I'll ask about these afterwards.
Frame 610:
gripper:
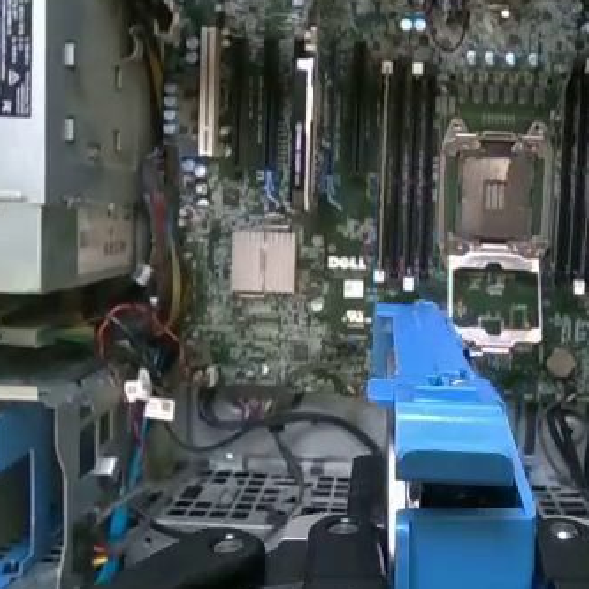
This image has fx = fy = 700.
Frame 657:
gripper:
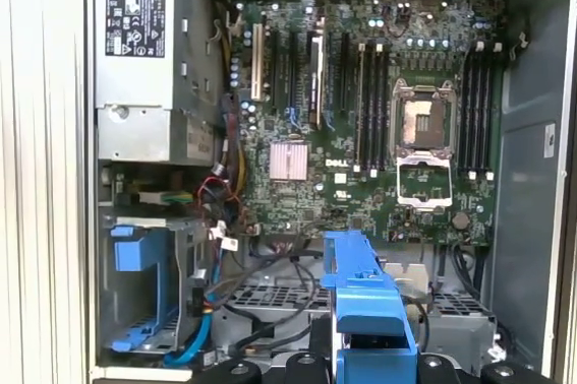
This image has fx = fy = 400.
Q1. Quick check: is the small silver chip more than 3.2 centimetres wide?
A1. Yep

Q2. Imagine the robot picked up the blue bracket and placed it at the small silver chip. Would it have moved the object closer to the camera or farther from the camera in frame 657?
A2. Farther

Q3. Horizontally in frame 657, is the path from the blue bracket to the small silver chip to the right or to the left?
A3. Left

